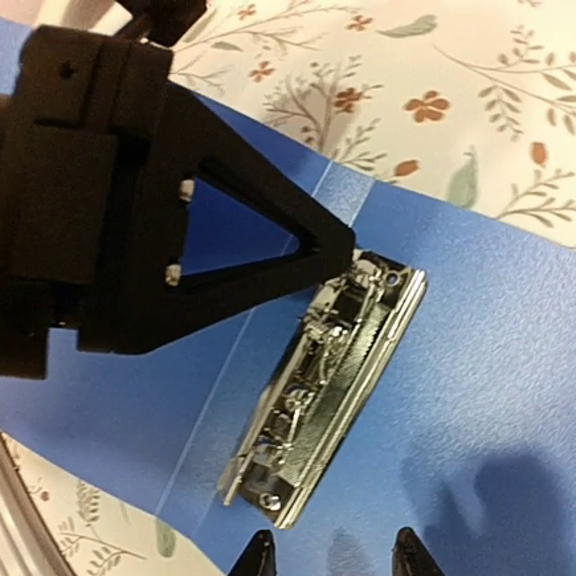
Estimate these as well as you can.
Q: does the metal clip seen at (354, 325) sit more than 5 centimetres away from the gripper's straight-ahead line? Reply YES or NO.
A: NO
Q: To reach the metal clip seen at (354, 325) in this image, which way should the blue cover seen at (551, 424) go vertically?
A: Up
Q: To put the blue cover seen at (551, 424) where the metal clip seen at (354, 325) is, should it go right or left in the photo?
A: Left
